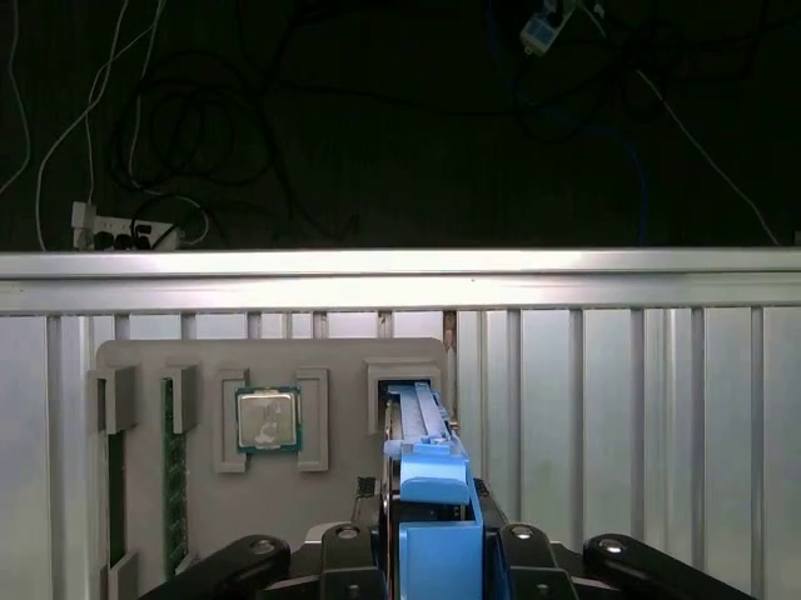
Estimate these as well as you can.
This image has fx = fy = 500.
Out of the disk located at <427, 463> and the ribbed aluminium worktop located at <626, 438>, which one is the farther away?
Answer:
I'd go with the ribbed aluminium worktop.
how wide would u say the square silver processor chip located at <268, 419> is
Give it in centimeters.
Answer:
About 3.5 centimeters.
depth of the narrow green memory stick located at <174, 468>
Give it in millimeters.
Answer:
Roughly 274 millimeters from the viewpoint.
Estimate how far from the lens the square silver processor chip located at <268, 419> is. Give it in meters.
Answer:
The camera is 0.281 meters from the square silver processor chip located at <268, 419>.
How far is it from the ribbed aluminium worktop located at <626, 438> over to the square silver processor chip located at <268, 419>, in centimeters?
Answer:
Close to 22.1 centimeters.
